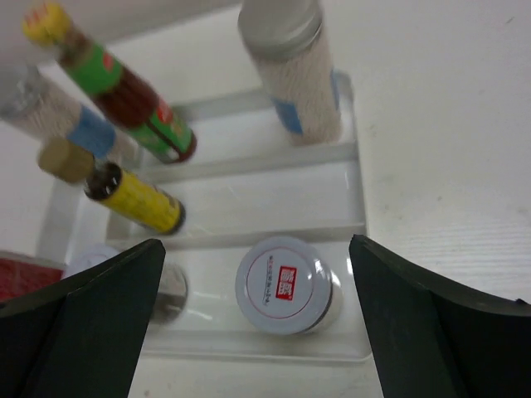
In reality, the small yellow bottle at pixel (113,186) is 3 centimeters wide.
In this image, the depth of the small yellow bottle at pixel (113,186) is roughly 27 centimeters.
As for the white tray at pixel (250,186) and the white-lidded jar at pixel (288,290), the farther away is the white tray.
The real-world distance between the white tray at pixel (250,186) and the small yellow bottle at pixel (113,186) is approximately 14 centimeters.
